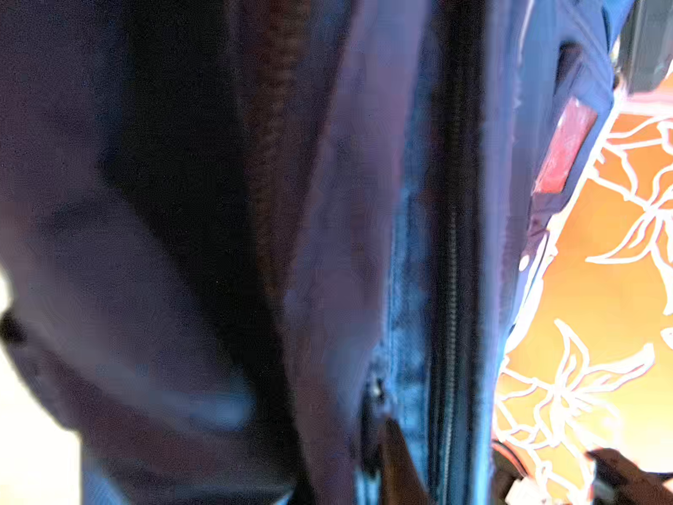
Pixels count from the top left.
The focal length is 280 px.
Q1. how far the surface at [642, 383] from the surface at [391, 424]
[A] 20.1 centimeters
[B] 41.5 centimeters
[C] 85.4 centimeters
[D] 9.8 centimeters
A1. C

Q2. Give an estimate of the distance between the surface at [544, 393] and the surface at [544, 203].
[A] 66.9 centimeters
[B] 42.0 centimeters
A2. A

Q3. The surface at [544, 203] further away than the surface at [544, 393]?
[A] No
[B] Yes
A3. A

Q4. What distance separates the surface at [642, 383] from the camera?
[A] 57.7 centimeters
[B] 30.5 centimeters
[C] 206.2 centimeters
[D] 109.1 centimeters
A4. A

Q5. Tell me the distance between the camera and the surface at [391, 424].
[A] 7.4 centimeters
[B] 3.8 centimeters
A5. A

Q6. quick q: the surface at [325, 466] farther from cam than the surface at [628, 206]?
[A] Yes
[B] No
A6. B

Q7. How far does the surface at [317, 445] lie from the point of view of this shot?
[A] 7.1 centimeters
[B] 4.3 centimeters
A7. A

